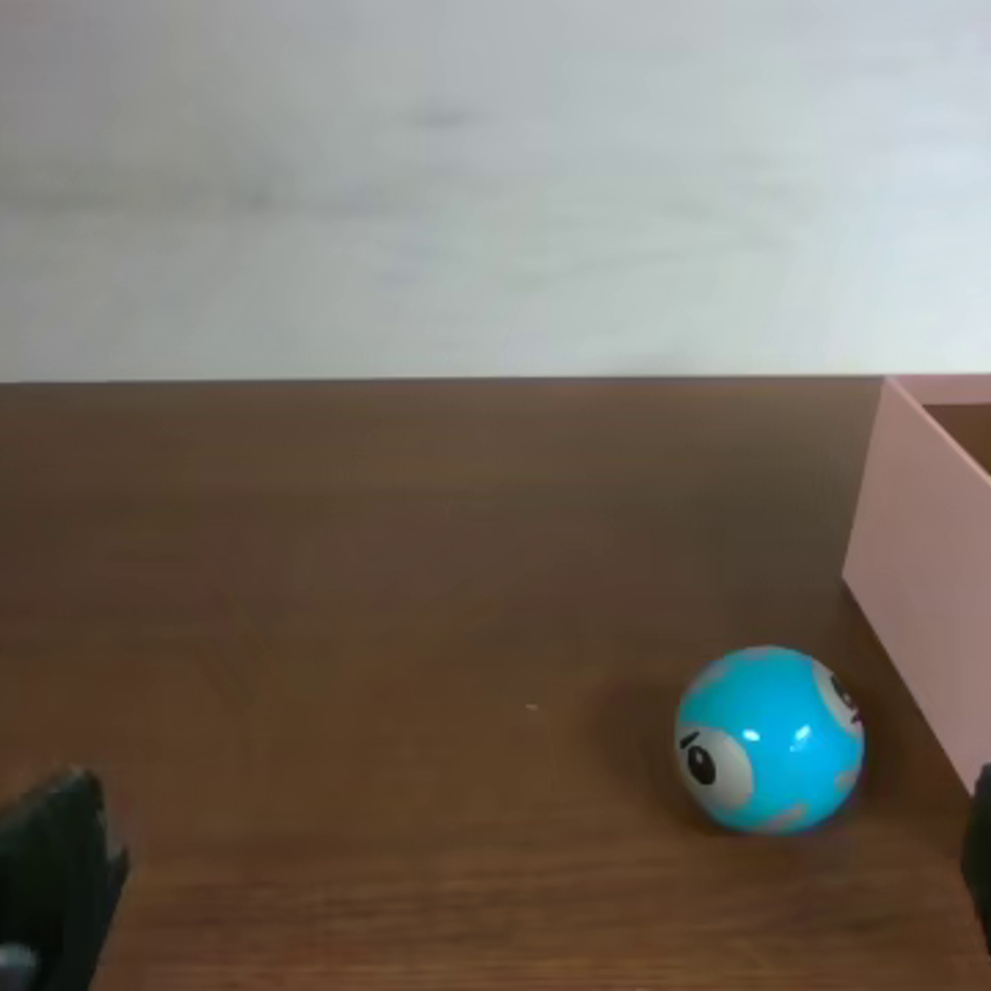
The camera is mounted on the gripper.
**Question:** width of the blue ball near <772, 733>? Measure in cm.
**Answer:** I'd put it at 5.6cm.

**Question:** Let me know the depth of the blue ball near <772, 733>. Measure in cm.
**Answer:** Somewhere near 26.5cm.

